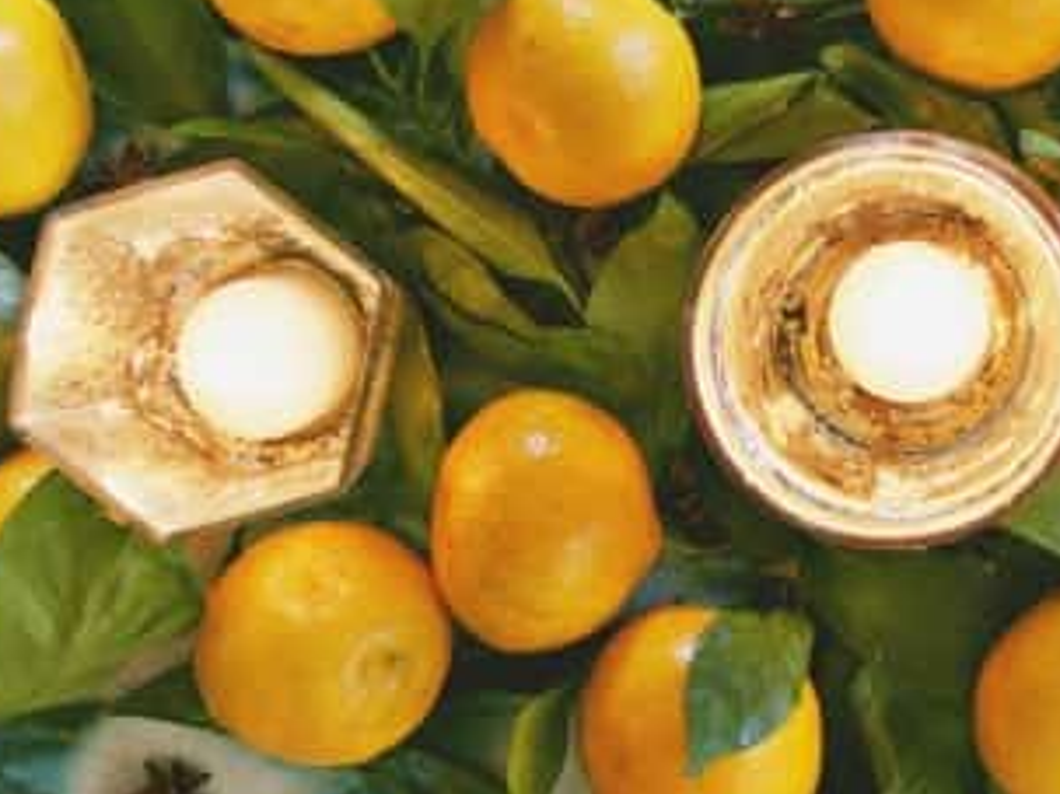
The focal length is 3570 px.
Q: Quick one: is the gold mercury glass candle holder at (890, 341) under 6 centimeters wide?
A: no
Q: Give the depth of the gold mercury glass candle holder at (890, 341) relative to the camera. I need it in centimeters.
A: 74.1 centimeters
